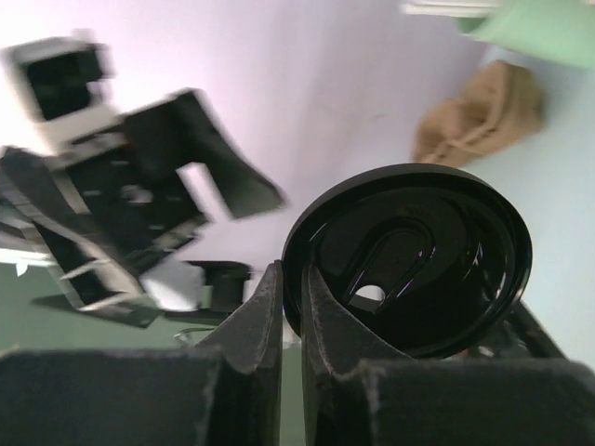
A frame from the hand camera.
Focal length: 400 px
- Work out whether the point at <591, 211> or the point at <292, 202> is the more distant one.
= point at <292, 202>
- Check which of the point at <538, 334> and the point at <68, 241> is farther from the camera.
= point at <538, 334>
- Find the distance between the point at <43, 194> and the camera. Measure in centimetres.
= 22.5
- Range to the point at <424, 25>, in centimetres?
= 67.1
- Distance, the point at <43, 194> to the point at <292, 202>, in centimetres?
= 62.8
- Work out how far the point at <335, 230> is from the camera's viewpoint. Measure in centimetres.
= 14.1
